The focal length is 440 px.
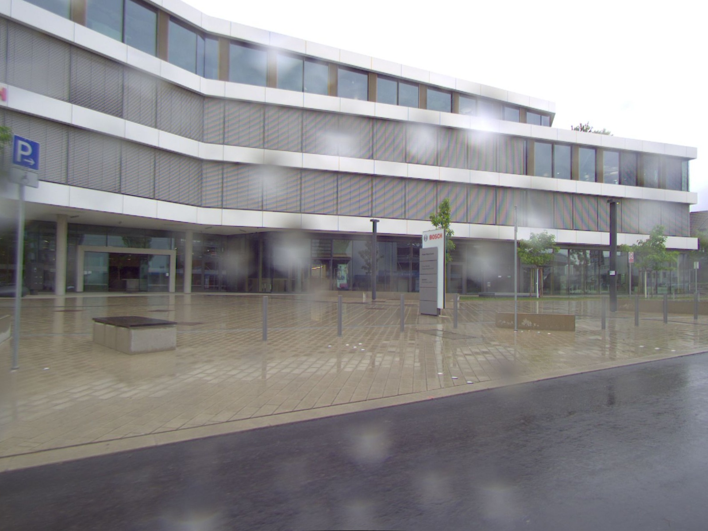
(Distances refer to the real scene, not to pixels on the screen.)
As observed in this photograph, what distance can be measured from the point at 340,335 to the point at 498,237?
3037 centimetres

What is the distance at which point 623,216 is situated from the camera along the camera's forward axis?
131ft

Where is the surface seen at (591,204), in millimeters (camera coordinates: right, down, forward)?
(21222, -5227, 38709)

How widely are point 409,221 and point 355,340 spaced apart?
2517 centimetres

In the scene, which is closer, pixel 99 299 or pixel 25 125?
pixel 25 125

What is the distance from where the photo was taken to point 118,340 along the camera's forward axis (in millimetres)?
7745

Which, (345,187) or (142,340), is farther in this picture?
(345,187)

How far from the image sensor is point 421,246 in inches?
628

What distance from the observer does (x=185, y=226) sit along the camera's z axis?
32.0 m

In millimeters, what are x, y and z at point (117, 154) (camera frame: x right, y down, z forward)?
(-13758, -6186, 25454)

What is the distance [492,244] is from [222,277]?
2262cm

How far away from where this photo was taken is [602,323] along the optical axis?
12.6 metres

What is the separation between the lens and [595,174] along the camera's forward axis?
39.3 meters

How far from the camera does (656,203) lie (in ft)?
135

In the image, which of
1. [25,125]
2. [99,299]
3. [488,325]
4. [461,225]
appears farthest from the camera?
[461,225]

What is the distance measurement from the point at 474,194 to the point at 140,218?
980 inches

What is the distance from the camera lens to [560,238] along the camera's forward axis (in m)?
37.4

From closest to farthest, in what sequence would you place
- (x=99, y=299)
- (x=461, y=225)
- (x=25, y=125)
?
1. (x=25, y=125)
2. (x=99, y=299)
3. (x=461, y=225)

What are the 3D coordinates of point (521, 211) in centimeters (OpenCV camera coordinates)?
(1411, -437, 3673)

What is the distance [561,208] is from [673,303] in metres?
21.9

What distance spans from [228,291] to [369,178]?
42.9 feet

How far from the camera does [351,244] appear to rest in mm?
77237
